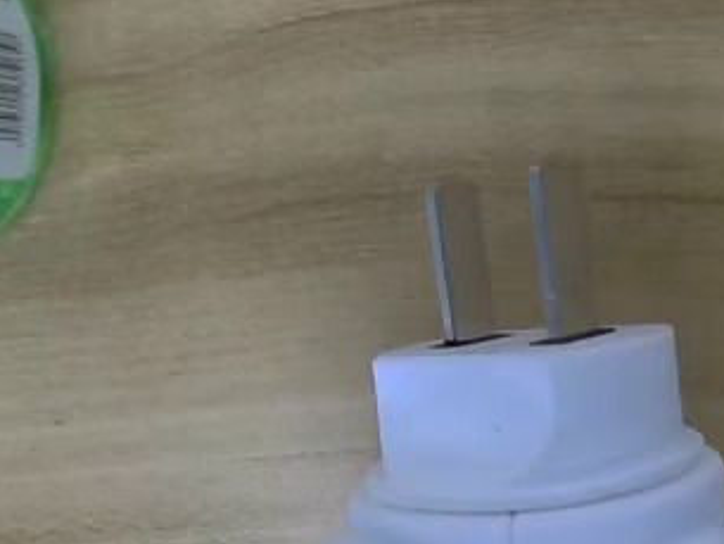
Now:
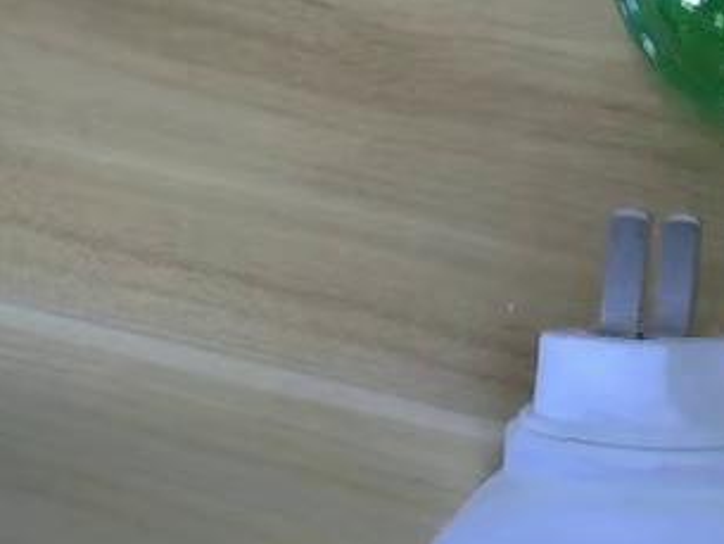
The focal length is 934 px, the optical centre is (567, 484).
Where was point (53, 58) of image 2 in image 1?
out of view
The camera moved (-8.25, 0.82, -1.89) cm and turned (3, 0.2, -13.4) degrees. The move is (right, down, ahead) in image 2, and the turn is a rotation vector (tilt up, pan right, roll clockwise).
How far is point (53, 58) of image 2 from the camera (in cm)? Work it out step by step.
Match in image 1: out of view, so can't triangulate
Depth by eye ≈ 14.6 cm
